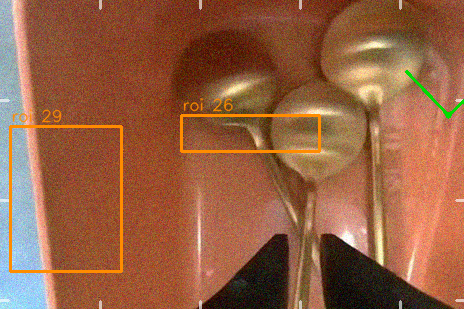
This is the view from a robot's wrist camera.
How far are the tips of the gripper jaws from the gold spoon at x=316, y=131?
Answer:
Approximately 0.049 meters.
